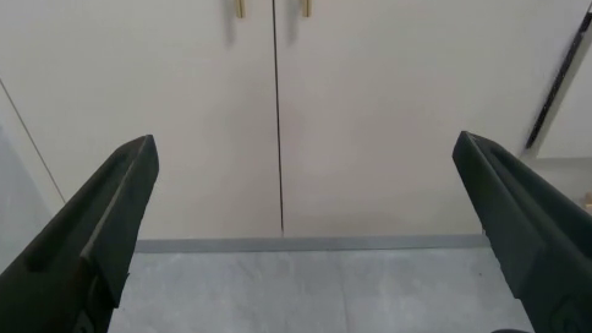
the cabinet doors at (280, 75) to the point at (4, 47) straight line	14.6 in
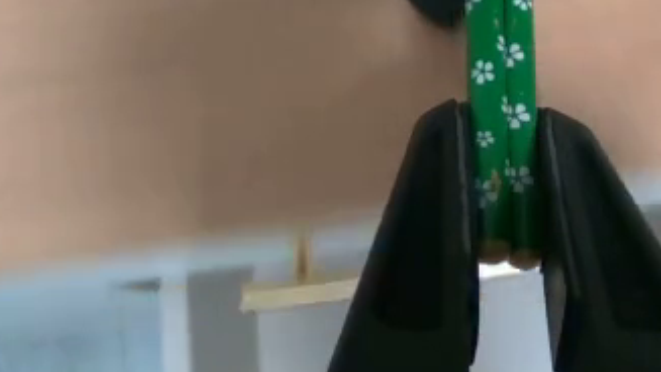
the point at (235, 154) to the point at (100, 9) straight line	2.4 in
